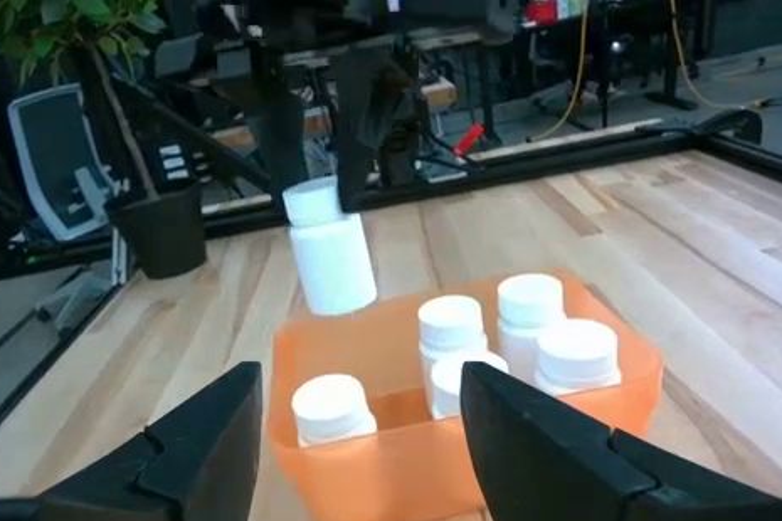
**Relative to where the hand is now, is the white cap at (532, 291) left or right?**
right

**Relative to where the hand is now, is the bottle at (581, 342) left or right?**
right

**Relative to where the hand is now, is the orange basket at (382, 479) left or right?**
right

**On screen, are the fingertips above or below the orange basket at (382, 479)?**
above

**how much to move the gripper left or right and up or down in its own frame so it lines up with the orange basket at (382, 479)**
right by 1.7 cm, down by 11.2 cm

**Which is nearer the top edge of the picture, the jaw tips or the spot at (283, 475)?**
the jaw tips

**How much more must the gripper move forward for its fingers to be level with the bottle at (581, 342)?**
13.9 cm

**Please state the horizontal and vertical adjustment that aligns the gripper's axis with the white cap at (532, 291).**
right by 9.6 cm, down by 3.9 cm

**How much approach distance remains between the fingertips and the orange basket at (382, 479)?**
11.2 cm

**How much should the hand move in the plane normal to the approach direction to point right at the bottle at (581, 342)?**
right by 11.2 cm, down by 5.4 cm

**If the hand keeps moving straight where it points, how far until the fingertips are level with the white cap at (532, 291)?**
16.8 cm

